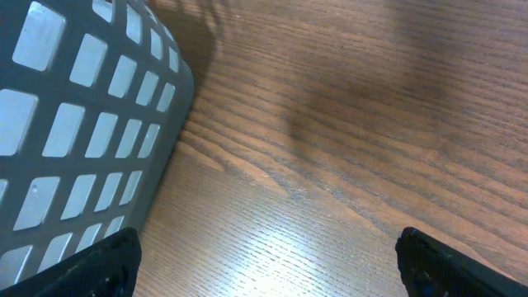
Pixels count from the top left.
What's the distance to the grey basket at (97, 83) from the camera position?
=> ~0.124 m.
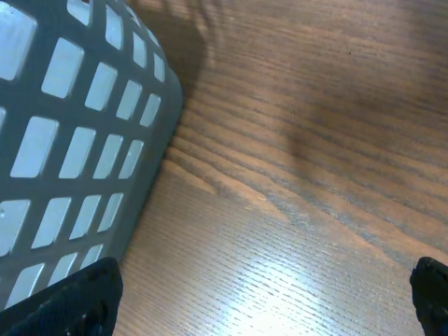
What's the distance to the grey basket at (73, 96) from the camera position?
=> ~0.124 m.
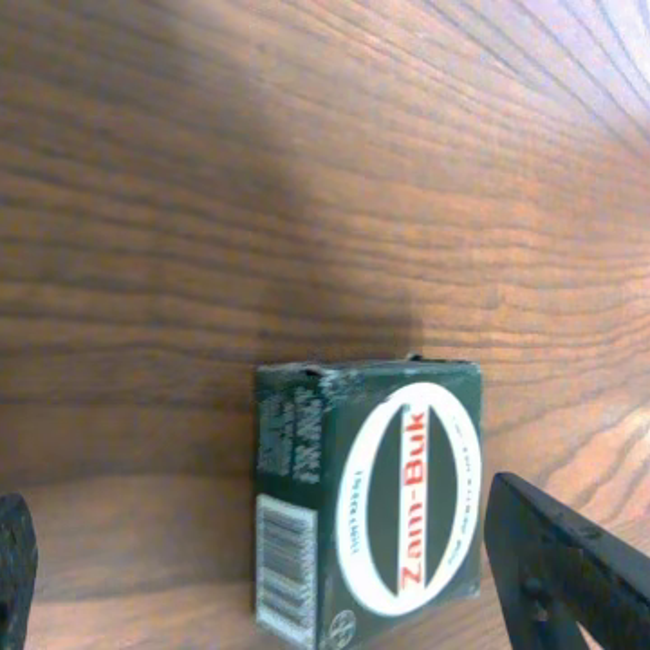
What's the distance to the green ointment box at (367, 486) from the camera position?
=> ~0.126 m.
